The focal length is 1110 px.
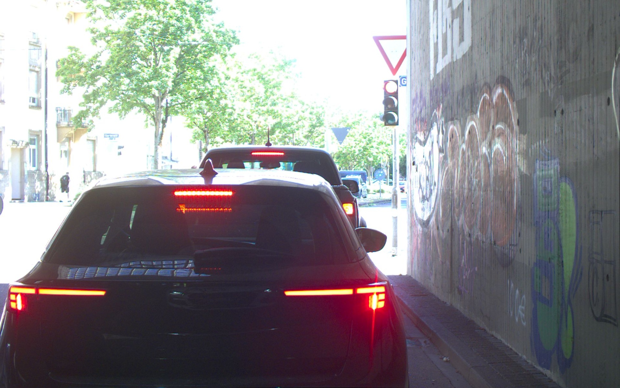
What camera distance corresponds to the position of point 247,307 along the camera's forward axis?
428 centimetres

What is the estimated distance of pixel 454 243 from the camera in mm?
12286

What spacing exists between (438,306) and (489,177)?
1.96 meters

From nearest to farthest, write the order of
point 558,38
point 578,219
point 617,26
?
point 617,26
point 578,219
point 558,38

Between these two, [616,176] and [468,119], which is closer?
[616,176]

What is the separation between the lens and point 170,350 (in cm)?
427

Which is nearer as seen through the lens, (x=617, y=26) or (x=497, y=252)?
(x=617, y=26)

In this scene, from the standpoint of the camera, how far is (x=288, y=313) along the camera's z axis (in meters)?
4.30

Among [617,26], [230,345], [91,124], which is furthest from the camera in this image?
[91,124]

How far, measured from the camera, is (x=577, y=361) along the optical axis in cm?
713

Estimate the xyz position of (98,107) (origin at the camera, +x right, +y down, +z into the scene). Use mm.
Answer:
(-11096, -4358, 58556)

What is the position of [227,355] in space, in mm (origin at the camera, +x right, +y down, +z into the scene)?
(-307, 624, 4220)

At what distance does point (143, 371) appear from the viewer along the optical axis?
4255mm

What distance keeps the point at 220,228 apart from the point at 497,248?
571cm

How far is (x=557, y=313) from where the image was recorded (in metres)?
7.62

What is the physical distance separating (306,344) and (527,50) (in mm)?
4895

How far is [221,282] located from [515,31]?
5.29 m

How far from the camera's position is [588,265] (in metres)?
6.90

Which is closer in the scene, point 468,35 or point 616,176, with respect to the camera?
point 616,176

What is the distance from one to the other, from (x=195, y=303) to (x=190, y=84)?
174 ft

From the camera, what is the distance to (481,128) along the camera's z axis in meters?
10.6

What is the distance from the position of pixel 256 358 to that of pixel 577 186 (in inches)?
138

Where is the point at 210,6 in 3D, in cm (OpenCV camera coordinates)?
(-489, -915, 5550)
